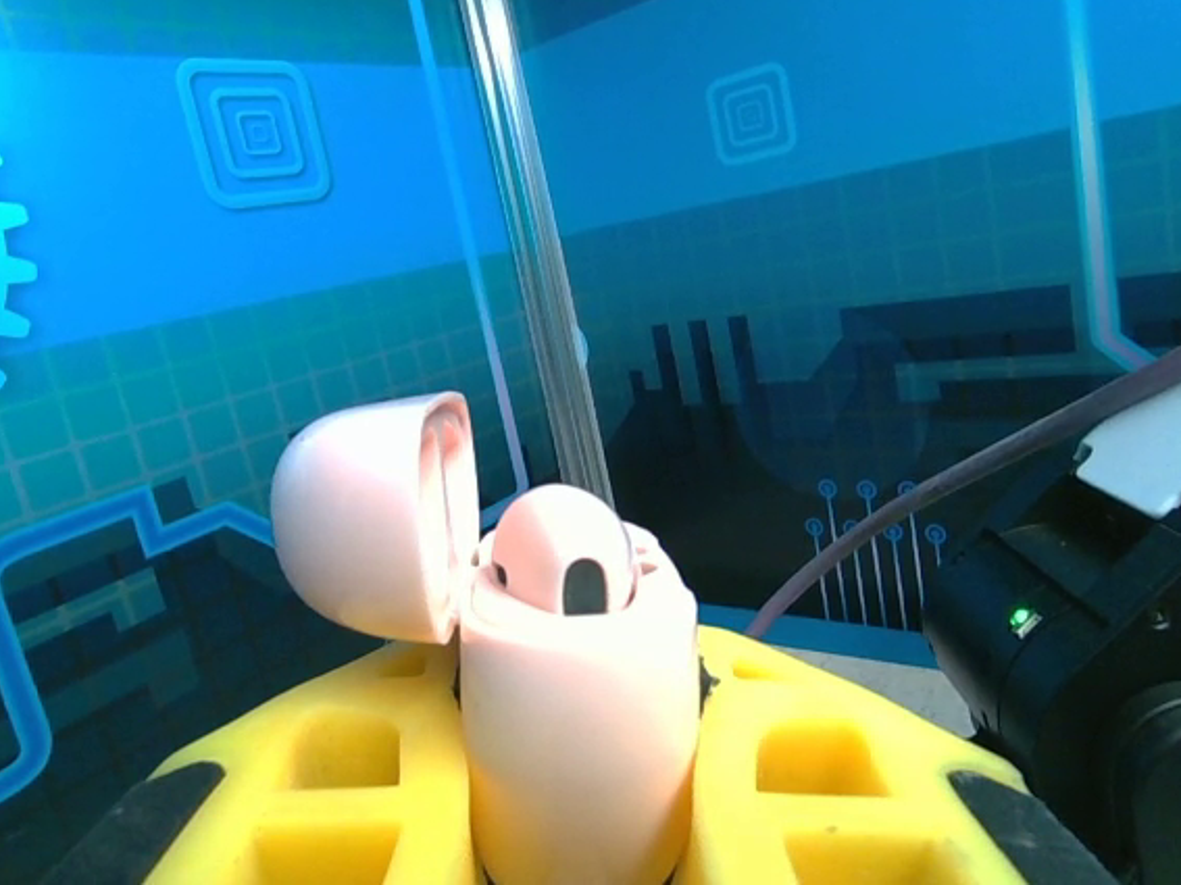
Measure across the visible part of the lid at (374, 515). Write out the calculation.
Real size: about 2.0 cm
Edge pixels: (374, 405), (374, 636)
Size in pixels = 636 - 405 = 231 px
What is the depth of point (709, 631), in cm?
8.2
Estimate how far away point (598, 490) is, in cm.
89.7
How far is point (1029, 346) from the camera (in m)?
0.616
